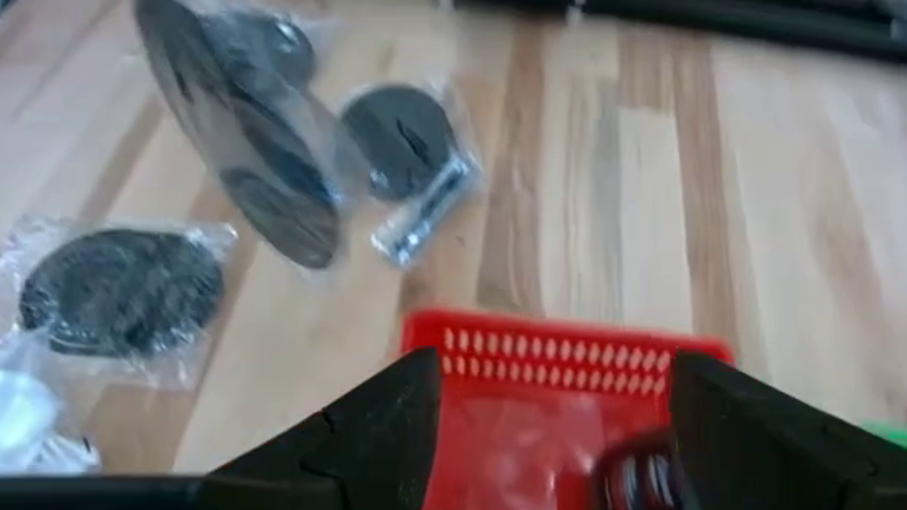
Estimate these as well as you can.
Query: With pixel x growing to the right, is the dark round disc at pixel (122, 296)'s x-coordinate smaller or larger than the gripper's in the camera image?
Result: smaller
Query: Poking the dark round disc at pixel (122, 296) so it moves toward the image's vertical centre line: left or right side?
Result: left
